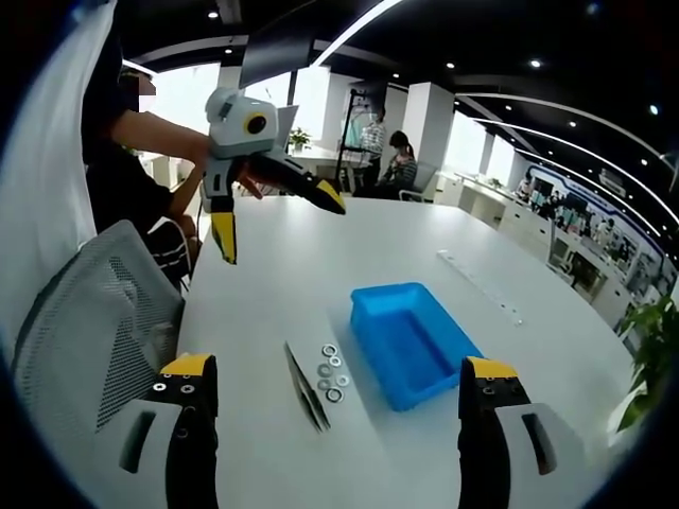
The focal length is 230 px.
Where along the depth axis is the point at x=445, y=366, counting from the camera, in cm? 25.7
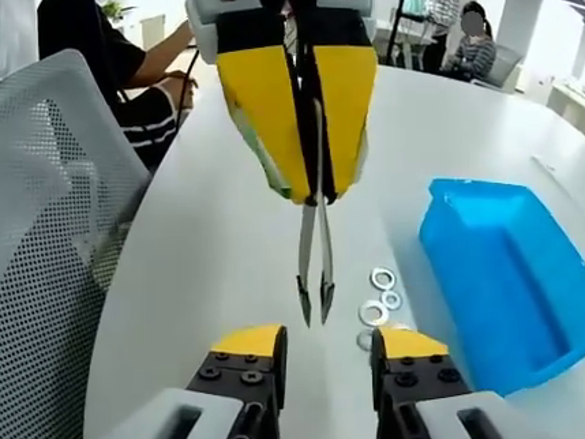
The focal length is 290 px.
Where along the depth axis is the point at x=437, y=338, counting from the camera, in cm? 16.2
